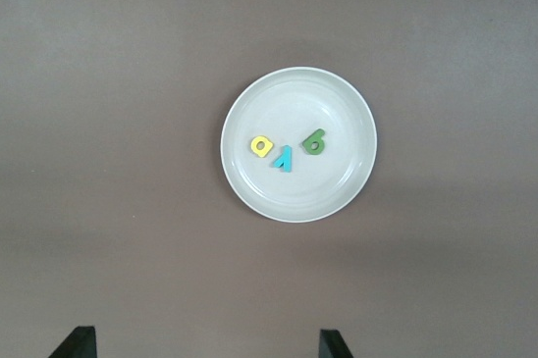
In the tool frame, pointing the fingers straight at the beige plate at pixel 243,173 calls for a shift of 0.024 m to the right and 0.055 m up.
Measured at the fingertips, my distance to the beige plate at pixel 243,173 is 0.356 m.
